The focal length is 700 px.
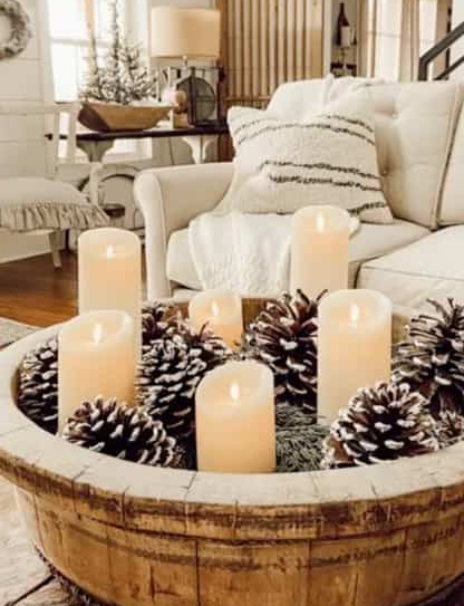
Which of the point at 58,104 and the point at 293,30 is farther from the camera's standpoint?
the point at 293,30

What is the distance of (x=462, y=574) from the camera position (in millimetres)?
593

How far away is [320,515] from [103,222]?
3.06m

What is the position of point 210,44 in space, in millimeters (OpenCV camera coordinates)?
(-134, -1603, 4186)

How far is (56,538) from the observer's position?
56 centimetres

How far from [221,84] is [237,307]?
180 inches

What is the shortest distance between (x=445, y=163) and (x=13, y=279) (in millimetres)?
2204

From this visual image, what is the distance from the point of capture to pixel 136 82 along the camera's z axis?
13.3ft

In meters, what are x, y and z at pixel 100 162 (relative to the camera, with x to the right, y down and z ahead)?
(-0.70, -0.75, 3.66)

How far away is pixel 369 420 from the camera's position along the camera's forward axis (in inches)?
22.8

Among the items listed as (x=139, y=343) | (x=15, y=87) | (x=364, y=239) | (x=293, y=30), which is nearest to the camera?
(x=139, y=343)

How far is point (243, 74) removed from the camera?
5035 mm

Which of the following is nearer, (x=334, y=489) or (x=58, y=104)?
(x=334, y=489)

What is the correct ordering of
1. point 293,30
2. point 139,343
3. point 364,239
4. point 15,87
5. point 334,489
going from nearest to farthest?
point 334,489, point 139,343, point 364,239, point 15,87, point 293,30

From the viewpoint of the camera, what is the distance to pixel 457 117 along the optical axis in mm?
2208

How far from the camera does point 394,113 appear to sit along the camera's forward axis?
2293 millimetres

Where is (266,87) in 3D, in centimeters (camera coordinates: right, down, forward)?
(25, -157, 498)

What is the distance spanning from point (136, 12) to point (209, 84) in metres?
0.70

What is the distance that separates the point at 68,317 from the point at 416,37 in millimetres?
5384

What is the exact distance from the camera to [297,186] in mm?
2078

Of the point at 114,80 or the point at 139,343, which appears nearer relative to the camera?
the point at 139,343

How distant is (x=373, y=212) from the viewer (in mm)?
2111

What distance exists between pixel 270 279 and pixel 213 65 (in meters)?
3.72
